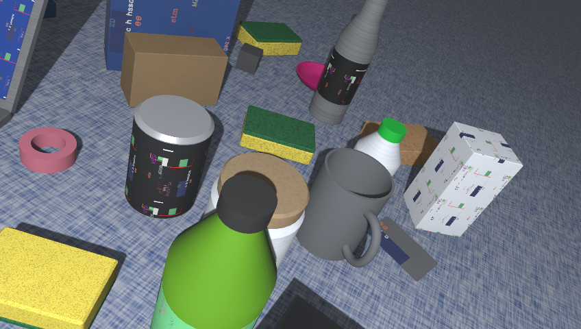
Input: How much deeper does pixel [309, 125] sit in the image than the mug at [344, 209]? Round it.
Output: 19 cm.
Input: The can at [167, 155] — depth? Round it.
Output: 38 cm.
Input: Checking: how far is the sponge at [278, 135] from my camera right now? Round it.
Output: 57 cm.
Input: Less than 40 cm between the lens and the bottle at [221, 263]? Return a boolean.
Output: True
Input: Of the two, pixel [316, 106] and pixel [539, 290], which is closest to the camera?
Output: Pixel [539, 290].
Input: Are the camera and pixel [467, 12] separated by more than 300 cm? Return a boolean.
Output: False
Input: Range to pixel [214, 82]? Round it.
Output: 60 cm.
